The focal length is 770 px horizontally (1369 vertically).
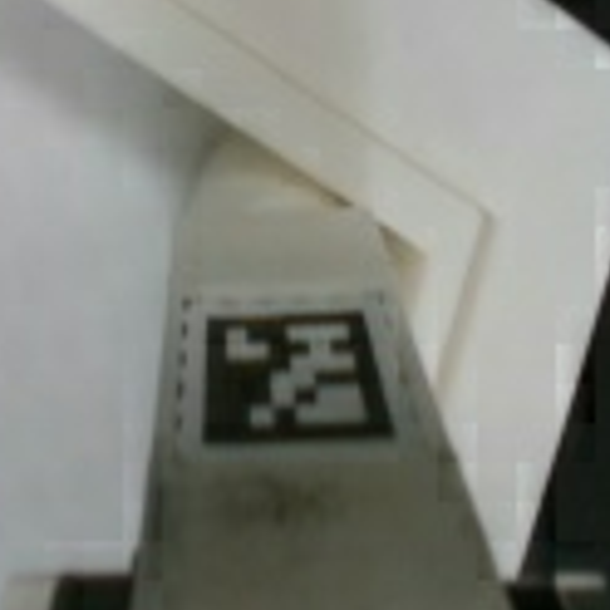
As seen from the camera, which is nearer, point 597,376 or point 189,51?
point 189,51

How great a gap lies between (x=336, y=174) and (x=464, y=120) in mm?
20

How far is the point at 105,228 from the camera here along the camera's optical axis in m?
0.144

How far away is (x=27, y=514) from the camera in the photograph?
0.504 feet

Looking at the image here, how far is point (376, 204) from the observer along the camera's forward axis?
4.80 inches

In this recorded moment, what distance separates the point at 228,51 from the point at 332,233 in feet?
0.072

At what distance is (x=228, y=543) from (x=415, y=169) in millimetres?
65

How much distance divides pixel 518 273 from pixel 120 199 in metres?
0.071

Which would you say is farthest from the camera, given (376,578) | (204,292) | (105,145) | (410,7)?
(105,145)

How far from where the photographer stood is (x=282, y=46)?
0.376ft

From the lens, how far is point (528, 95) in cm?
12.2

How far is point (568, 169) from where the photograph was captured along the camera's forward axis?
12.6 centimetres

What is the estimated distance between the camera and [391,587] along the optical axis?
0.063m

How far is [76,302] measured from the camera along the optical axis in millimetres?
146

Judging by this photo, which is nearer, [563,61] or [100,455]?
[563,61]

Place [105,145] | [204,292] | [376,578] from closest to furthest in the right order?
[376,578], [204,292], [105,145]

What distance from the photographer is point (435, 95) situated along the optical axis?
12.0cm

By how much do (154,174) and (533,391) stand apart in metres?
0.070

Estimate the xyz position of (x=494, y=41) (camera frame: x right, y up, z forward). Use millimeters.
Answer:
(29, 23, 120)

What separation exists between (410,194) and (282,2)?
27mm

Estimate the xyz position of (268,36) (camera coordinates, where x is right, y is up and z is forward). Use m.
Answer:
(-0.005, 0.022, 0.114)

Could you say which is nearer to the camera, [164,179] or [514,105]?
[514,105]

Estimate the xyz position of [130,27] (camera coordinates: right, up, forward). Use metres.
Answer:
(-0.025, 0.023, 0.111)
